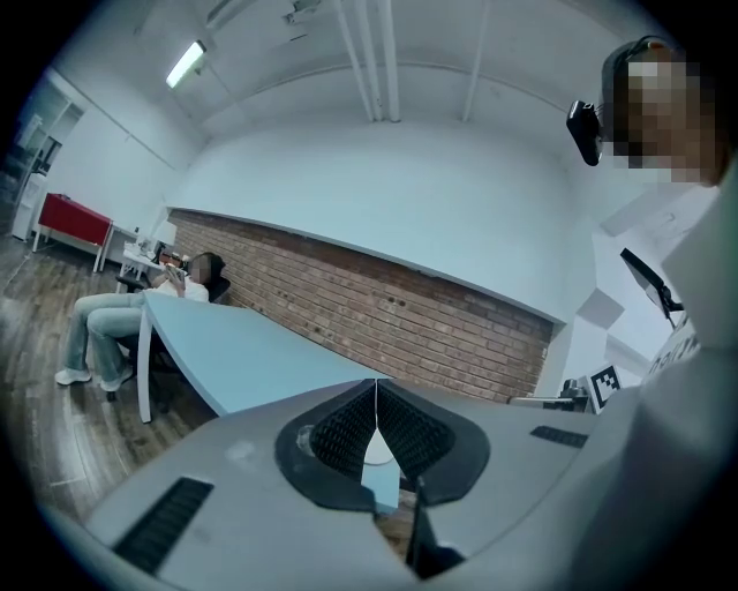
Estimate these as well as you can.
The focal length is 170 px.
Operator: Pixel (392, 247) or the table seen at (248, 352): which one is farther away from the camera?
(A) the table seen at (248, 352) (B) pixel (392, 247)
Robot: B
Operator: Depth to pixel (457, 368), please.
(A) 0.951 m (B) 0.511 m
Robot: A
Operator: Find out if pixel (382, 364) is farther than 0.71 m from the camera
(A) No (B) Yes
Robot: B
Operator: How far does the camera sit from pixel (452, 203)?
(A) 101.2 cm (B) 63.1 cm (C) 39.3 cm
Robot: A
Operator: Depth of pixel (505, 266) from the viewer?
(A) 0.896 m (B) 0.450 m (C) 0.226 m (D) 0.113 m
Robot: A
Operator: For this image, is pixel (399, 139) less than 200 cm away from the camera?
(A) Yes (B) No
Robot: A
